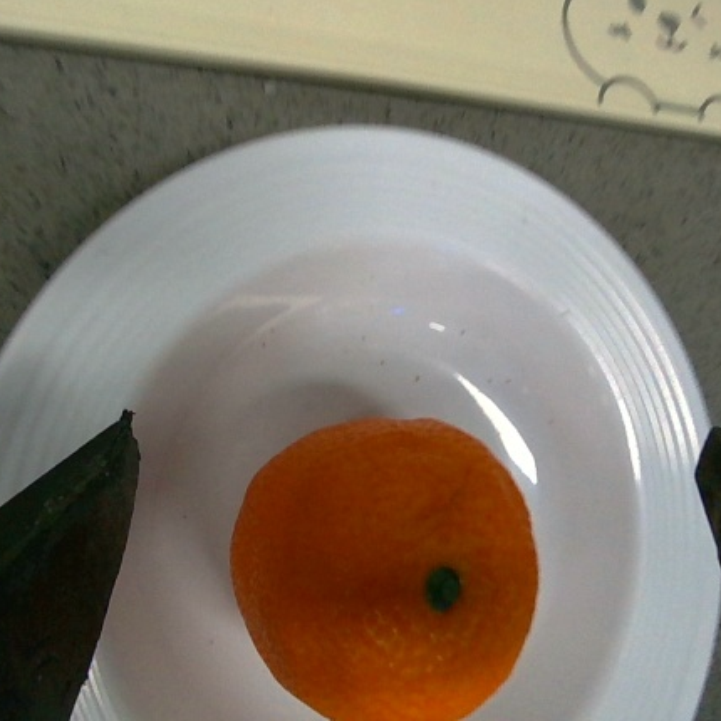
Query: how far do my fingers have to go to hit the orange located at column 384, row 567, each way
No need to be exact. Tell me briefly.
Result: 4 mm left, 37 mm down and 9 mm forward, gripper frame.
Query: whats the distance to the plate located at column 619, row 352 from the gripper fingers
No need to be exact. Tell me briefly.
Result: 128 mm away.
